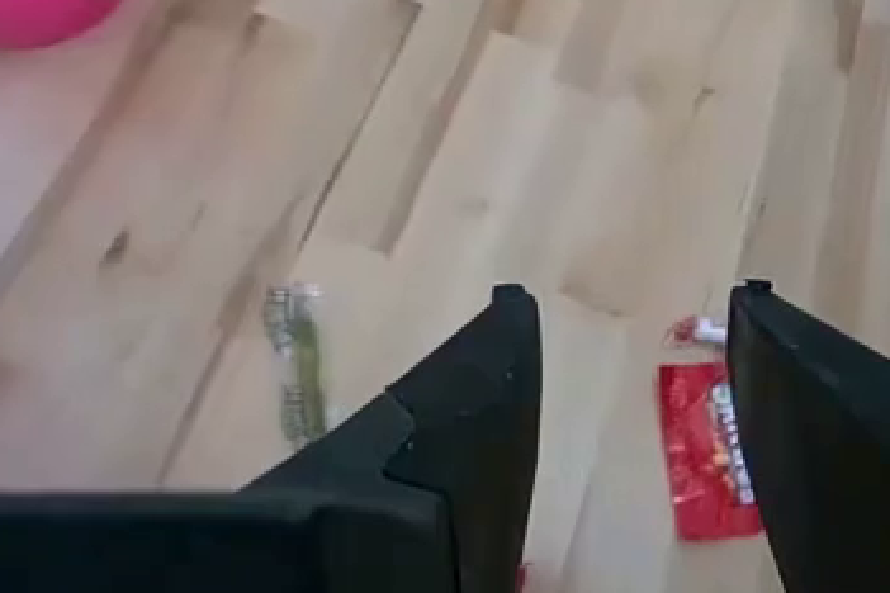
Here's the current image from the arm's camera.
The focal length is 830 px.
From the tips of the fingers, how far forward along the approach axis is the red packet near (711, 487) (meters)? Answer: 0.229 meters
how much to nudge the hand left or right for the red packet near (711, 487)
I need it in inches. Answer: 2.4 inches to the right
